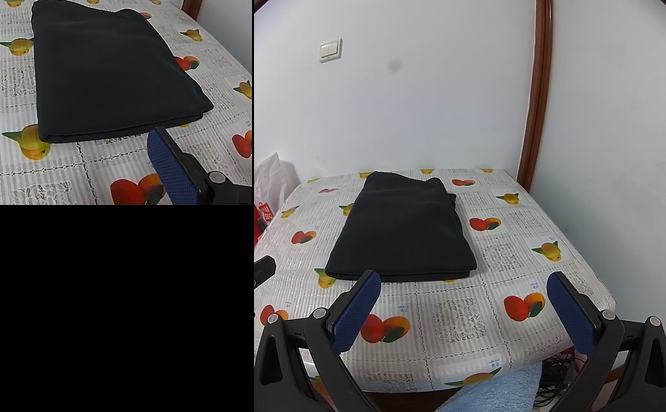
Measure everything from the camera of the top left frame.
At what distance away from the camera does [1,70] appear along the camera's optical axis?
38.3 cm

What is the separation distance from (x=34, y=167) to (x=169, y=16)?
2.033ft

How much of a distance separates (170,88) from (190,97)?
4.0cm

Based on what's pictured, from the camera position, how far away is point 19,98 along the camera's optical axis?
0.351 meters

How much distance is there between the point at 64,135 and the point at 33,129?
0.186 ft

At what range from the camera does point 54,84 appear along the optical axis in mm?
342

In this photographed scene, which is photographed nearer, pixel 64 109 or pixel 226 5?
pixel 64 109

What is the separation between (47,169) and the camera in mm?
283

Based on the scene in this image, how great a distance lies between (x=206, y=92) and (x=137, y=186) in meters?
0.268

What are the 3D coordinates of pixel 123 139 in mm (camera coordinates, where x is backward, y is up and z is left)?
(-346, -56, 2)

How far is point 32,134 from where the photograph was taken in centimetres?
31.3

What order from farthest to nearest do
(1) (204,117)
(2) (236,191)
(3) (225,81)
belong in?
(3) (225,81), (1) (204,117), (2) (236,191)

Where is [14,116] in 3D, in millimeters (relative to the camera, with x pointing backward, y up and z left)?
(-326, -25, 168)

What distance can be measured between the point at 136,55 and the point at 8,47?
0.876 feet

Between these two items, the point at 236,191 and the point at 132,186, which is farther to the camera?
the point at 132,186

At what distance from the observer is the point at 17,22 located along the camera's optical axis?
503 mm

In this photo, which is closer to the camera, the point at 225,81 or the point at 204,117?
the point at 204,117

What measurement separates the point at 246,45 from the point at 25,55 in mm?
697

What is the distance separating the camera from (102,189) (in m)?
0.285

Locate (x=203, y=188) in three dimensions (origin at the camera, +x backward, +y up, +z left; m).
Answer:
(-0.080, -0.032, -0.030)

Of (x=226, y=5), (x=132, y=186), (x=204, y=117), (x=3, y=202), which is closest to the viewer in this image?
(x=3, y=202)

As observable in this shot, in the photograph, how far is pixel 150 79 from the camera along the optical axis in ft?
1.307

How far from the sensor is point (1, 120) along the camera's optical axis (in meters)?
0.314
